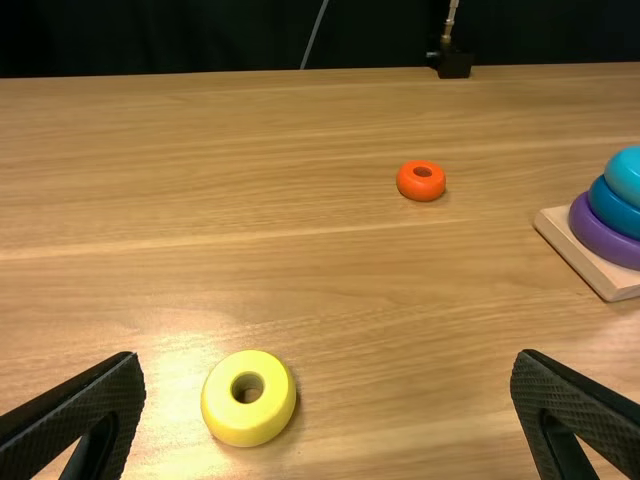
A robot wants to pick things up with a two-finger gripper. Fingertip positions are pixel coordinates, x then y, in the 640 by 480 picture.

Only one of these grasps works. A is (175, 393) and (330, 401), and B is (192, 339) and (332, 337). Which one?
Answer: A

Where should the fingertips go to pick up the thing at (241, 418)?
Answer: [[182, 427], [312, 384]]

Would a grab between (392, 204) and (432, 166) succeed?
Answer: Yes

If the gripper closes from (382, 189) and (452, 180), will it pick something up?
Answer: Yes

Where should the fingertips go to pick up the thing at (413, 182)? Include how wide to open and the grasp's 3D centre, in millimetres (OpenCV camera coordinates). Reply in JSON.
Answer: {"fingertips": [[384, 179], [456, 193]], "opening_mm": 66, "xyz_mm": [87, -47, 354]}

